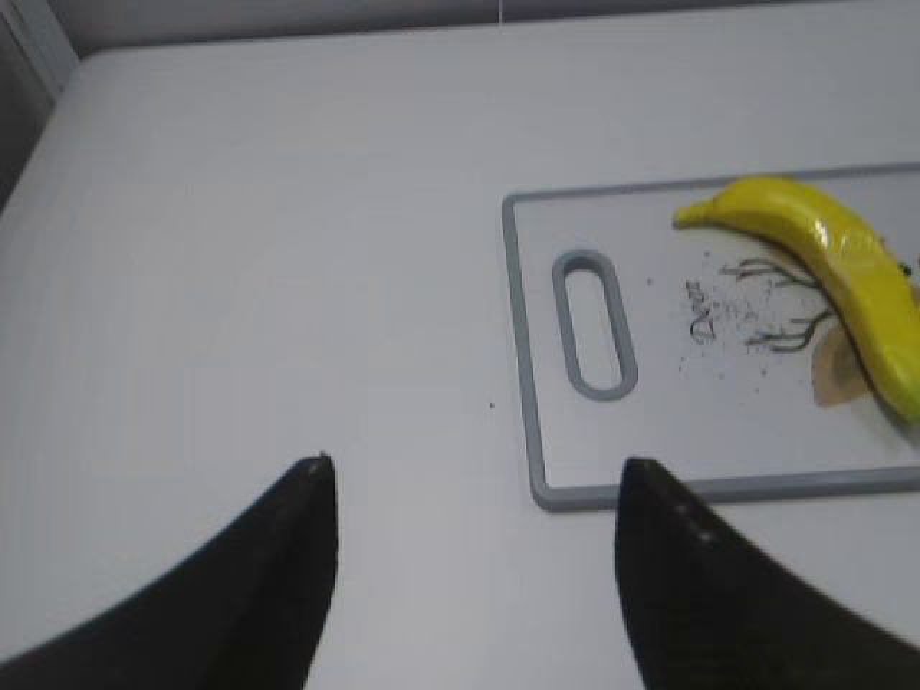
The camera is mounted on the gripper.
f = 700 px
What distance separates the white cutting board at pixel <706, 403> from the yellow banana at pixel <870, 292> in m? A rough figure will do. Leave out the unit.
0.11
